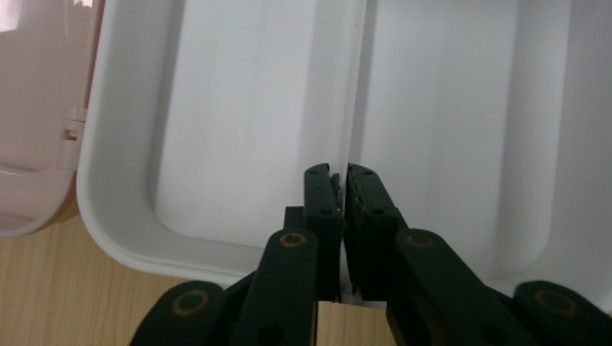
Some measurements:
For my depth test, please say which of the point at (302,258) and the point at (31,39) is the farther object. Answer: point at (31,39)
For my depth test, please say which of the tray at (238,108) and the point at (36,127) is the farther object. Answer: tray at (238,108)
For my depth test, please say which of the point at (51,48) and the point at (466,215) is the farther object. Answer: point at (466,215)
